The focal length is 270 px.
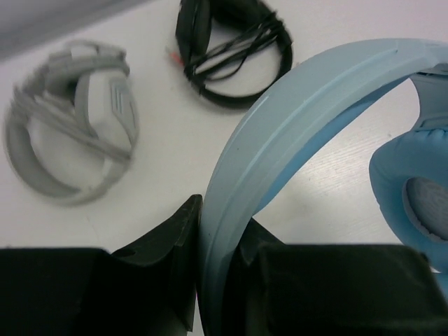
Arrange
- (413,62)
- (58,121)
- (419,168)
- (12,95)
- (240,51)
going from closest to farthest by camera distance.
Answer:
1. (413,62)
2. (419,168)
3. (58,121)
4. (240,51)
5. (12,95)

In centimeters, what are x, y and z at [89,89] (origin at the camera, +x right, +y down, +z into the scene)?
(-16.9, -10.1, 33.6)

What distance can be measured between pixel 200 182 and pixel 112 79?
0.597 ft

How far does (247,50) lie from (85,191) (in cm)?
31.5

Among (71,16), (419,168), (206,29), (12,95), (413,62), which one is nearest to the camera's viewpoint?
(413,62)

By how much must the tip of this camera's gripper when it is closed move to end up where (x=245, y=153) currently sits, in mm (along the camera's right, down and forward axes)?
(12, -22, -60)

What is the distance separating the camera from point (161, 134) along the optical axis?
422mm

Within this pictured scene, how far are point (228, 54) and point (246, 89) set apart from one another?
0.062 m

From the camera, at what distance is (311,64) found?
0.102m

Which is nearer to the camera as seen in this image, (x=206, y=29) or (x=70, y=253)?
(x=70, y=253)

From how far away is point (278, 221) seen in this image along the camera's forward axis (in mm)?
387

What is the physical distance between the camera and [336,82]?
0.273 feet

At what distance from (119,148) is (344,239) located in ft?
1.079

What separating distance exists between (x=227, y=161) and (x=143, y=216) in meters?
0.337

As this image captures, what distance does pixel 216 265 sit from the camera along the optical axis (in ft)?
0.289

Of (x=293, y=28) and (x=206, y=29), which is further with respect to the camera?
(x=293, y=28)

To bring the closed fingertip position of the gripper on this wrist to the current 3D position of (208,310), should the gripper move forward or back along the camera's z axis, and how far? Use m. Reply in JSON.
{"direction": "back", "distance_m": 0.057}

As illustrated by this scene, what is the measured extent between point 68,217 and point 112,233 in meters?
0.074

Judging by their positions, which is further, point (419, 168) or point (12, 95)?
point (12, 95)

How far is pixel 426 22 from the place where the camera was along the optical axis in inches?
16.28

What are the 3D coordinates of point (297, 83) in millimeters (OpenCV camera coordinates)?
(25, -31, 96)

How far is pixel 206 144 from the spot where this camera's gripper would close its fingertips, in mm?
271

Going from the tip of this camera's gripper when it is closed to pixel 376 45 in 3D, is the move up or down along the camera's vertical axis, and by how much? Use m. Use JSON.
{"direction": "up", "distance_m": 0.060}

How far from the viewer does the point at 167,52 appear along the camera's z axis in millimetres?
442

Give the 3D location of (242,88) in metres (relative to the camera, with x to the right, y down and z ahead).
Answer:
(0.025, -0.128, 0.420)

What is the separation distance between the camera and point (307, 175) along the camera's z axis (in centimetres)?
39.3

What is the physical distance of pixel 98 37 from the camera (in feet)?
1.497
